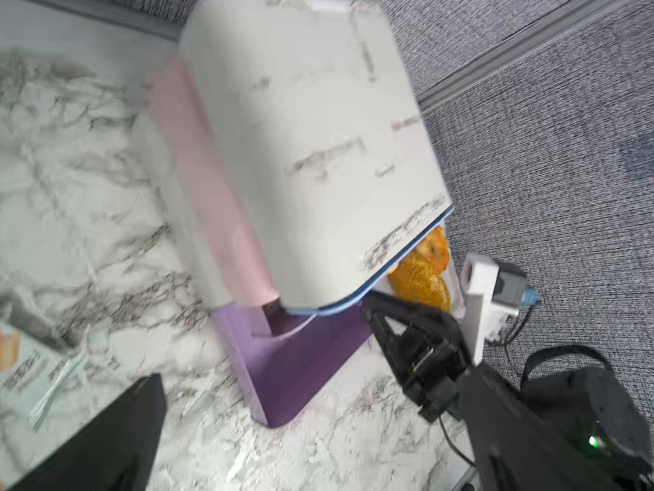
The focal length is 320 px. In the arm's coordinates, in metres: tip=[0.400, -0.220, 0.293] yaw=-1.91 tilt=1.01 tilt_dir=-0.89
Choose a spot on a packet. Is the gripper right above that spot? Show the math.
Packet: at (9, 357)
Going straight down, the gripper lands at: (116, 350)
Offset right in the picture ≈ -0.075 m
Offset up in the picture ≈ -0.002 m
Picture right, in the arm's axes = (cos(yaw), sin(yaw)) = (cos(-1.91), sin(-1.91)) = (-0.333, -0.943)
Picture up, in the arm's axes = (-sin(yaw), cos(yaw)) = (0.943, -0.333)
Move = offset right · picture right + offset up · picture up = -0.075 · (-0.333, -0.943) + (-0.002) · (0.943, -0.333) = (0.023, 0.071) m
Target = tip + move = (0.400, -0.220) + (0.023, 0.071) = (0.423, -0.149) m
Length of the move = √(0.023² + 0.071²) = 0.075 m
Lined up (within 0.02 m)? 0.075 ≥ 0.02, so no
